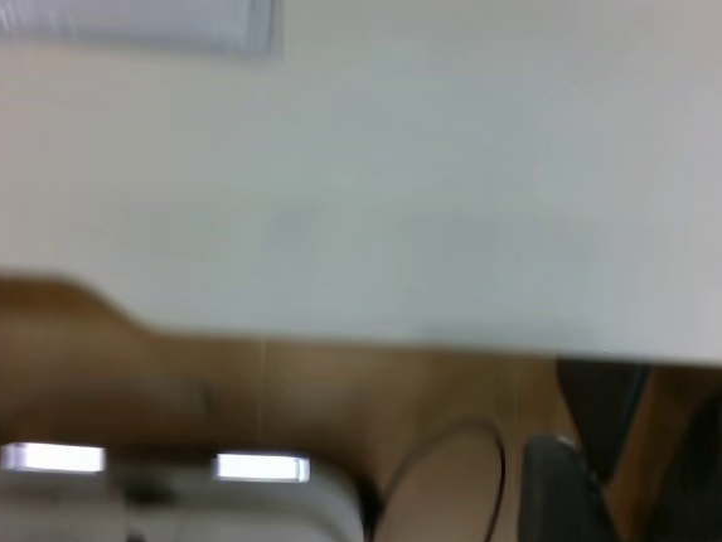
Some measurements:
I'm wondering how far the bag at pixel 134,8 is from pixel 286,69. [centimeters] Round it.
9 cm

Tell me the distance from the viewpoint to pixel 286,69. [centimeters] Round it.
41 cm

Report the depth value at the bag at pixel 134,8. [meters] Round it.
0.41 m

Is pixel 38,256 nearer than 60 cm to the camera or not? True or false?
true

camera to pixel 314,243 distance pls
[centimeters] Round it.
42 cm

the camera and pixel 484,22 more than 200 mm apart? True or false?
true

